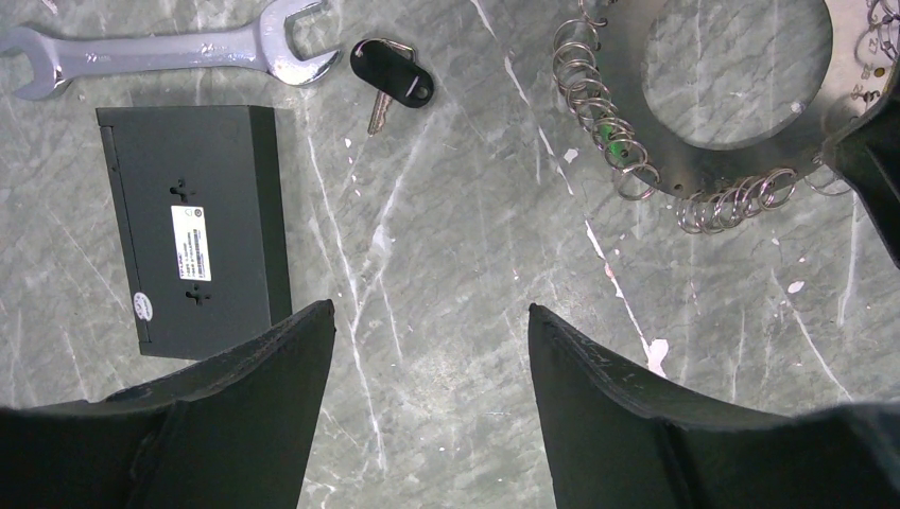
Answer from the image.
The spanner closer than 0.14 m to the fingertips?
No
